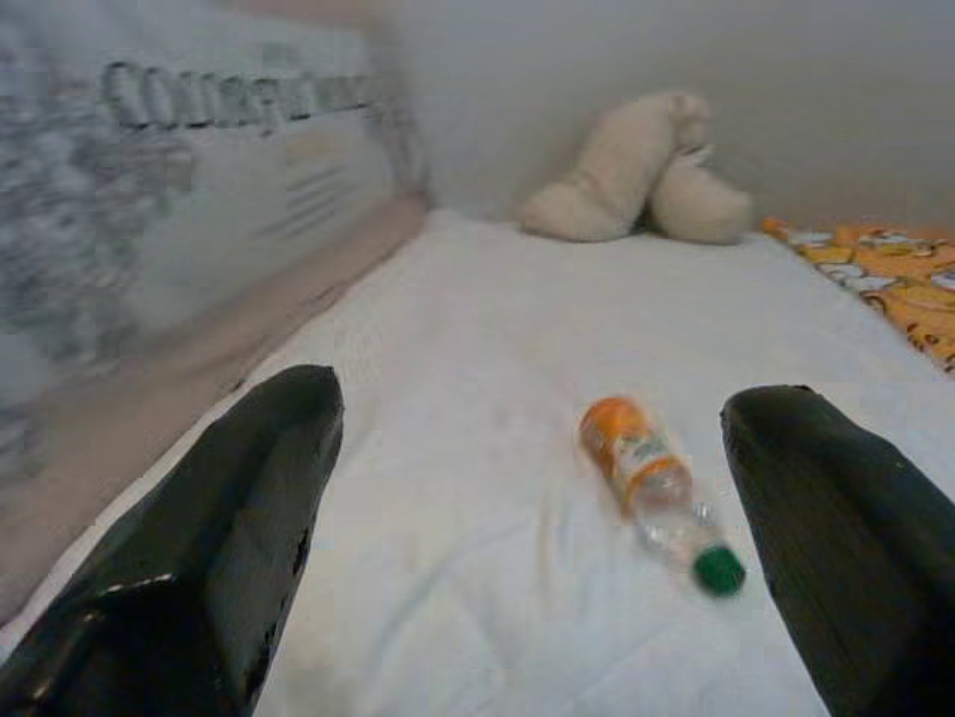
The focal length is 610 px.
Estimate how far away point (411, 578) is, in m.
0.403
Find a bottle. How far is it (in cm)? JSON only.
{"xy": [651, 481], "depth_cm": 45.0}
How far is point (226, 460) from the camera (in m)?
0.071
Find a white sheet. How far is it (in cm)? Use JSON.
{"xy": [479, 581], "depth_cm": 40.2}
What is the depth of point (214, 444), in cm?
7.5
